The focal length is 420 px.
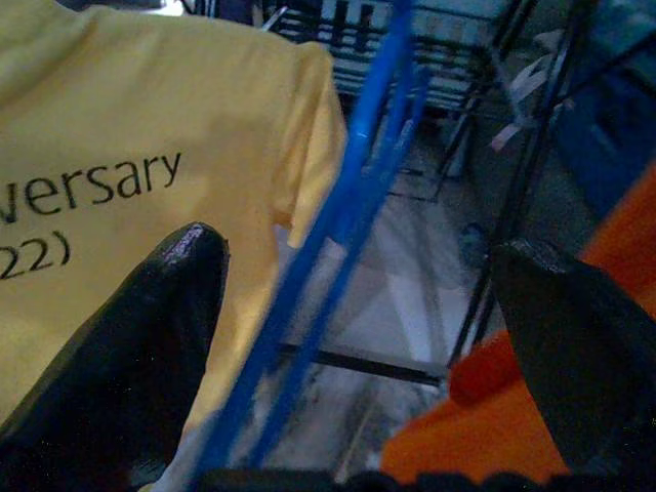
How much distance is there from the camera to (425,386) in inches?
34.64

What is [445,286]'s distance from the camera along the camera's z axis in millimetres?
1086

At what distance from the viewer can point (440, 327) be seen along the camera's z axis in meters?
0.991

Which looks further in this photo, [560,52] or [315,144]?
[560,52]

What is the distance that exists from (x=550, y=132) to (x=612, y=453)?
685mm

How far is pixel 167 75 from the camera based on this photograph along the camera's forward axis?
0.254m

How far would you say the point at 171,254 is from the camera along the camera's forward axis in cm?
7.8

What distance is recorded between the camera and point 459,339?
0.876m

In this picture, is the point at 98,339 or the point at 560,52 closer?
the point at 98,339

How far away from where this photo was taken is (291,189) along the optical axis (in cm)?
34.0

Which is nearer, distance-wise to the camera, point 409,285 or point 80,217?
point 80,217

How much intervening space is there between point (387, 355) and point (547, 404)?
87.1cm

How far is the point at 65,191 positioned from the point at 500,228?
0.667m

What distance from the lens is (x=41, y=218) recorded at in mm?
234

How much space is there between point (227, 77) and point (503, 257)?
0.785ft

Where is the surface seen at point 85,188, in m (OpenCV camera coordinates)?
(-0.144, -0.032, 0.243)

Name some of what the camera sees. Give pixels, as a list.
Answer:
- blue hanger (336, 214)

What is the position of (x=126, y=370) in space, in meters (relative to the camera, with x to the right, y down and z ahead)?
(-0.029, 0.019, 0.060)
